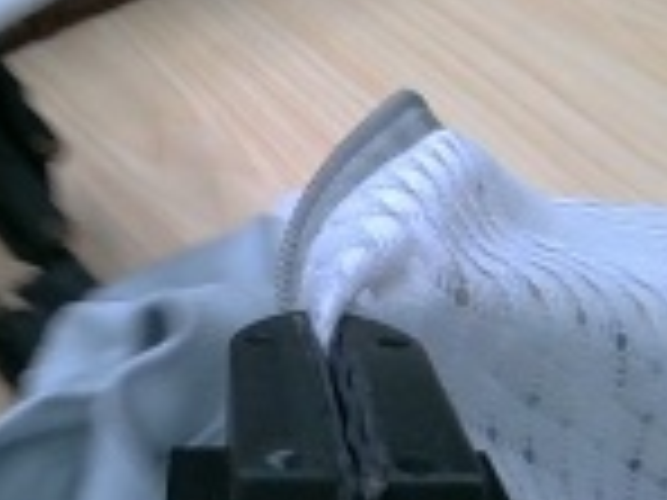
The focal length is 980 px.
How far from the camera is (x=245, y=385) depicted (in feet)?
0.30

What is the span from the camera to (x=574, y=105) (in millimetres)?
363

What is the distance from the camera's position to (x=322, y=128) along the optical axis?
1.167 ft

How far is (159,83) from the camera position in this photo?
0.38 metres

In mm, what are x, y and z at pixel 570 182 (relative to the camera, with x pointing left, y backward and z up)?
(-77, -336, 22)

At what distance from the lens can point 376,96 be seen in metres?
0.37

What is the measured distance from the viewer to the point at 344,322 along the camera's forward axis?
0.383 ft

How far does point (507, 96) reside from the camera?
36.7cm

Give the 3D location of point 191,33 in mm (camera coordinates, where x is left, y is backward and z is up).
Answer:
(58, -398, 87)

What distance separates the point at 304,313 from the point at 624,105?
271mm

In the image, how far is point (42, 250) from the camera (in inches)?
9.73

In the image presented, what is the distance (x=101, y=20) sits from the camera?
405mm

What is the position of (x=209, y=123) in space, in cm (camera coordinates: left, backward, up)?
(4.6, -35.8, 4.5)
